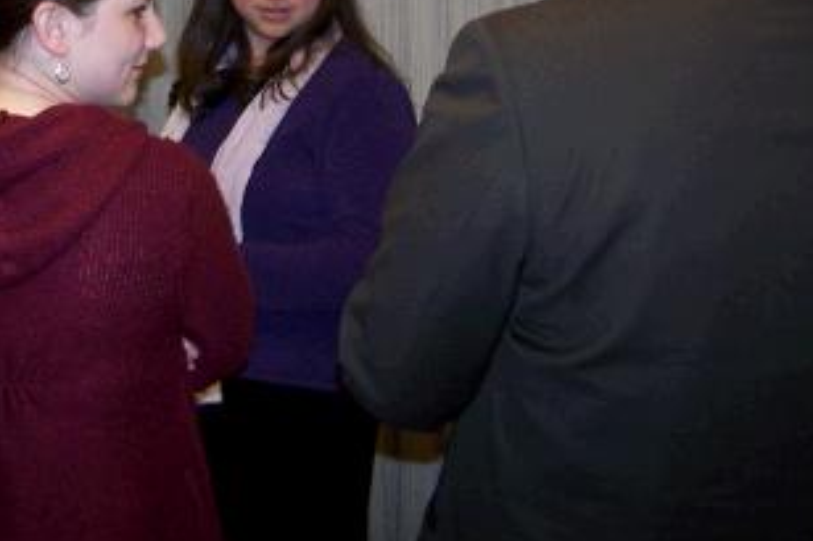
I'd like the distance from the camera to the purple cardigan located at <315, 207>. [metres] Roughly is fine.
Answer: 2.57 m.
